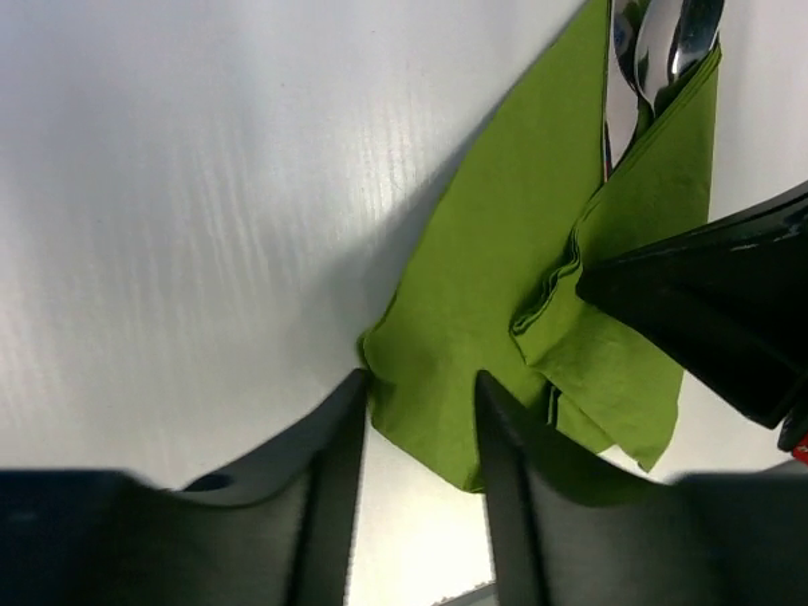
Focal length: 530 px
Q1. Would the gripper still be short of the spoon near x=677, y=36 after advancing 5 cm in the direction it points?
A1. Yes

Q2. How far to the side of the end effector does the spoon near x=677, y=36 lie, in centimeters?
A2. Right by 9.3 cm

